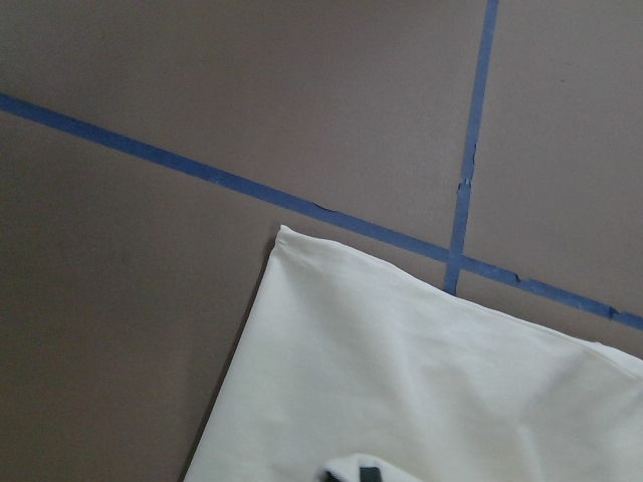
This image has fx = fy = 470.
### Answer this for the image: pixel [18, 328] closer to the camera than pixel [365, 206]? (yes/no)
Yes

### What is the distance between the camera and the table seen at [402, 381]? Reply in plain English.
The table seen at [402, 381] has a depth from the camera of 28.1cm.

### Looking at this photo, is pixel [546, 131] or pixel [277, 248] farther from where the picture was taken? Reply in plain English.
Of pixel [546, 131] and pixel [277, 248], the camera is farther from pixel [546, 131].

